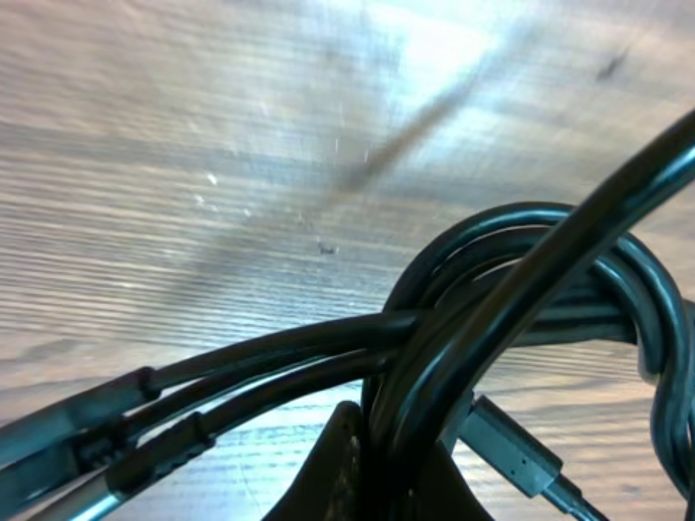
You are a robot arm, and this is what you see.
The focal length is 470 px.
Operator: Range to point (681, 471)?
Robot: ~0.107 metres
Operator: How far away does point (475, 70) sit from the point where this was shot?
Robot: ~0.189 metres
Operator: Quick sanity check: point (592, 78) more than 0.1 metres out from the camera? Answer yes or no.
Robot: Yes
Operator: More than 0.09 metres between the camera and point (64, 226)? Answer yes or no.
Robot: Yes
Operator: I need to know: is point (676, 459) over 0.2 metres from the camera? Answer yes or no.
Robot: No
